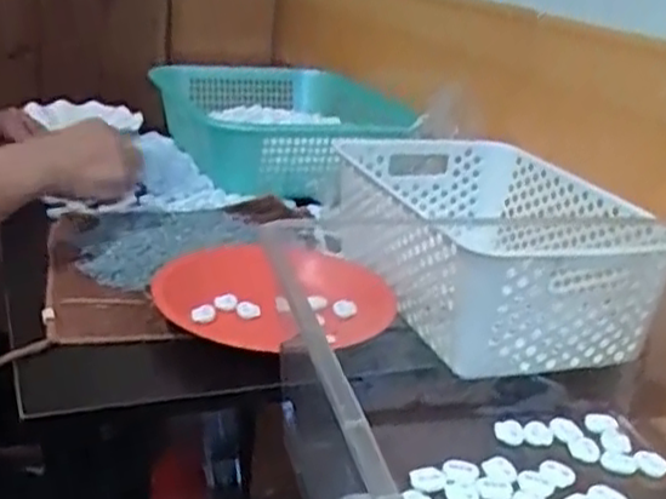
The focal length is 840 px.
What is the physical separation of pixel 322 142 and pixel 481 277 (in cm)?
43.4

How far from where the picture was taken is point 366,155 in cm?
86.9

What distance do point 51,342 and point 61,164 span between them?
0.217m

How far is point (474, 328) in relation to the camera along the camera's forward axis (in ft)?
2.035

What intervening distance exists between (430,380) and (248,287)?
0.592 ft

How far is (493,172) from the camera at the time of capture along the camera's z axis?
36.01 inches

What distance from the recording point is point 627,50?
0.922 metres

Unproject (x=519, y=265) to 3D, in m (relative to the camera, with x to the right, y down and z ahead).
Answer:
(0.133, 0.012, 0.597)

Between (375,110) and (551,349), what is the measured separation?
2.337 feet

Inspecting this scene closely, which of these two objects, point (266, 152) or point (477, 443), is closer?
point (477, 443)

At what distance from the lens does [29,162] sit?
74.6 centimetres

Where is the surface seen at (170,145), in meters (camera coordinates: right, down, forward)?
(-0.228, -0.146, 1.172)

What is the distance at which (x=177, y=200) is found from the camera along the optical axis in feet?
3.192

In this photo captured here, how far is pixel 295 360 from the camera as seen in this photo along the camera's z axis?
0.581 m

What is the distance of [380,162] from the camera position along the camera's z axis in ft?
2.871

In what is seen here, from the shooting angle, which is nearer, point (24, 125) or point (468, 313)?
point (468, 313)

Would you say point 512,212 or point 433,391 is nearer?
point 433,391

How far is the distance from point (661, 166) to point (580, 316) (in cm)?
18.9

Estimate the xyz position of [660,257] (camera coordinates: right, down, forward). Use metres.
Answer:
(0.250, 0.006, 0.640)

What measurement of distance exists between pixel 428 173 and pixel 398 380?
34.0 cm

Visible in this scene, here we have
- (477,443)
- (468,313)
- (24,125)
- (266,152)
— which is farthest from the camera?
(266,152)

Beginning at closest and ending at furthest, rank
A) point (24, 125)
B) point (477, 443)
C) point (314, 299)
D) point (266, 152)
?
point (477, 443) < point (314, 299) < point (24, 125) < point (266, 152)

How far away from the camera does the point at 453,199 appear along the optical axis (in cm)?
91.9
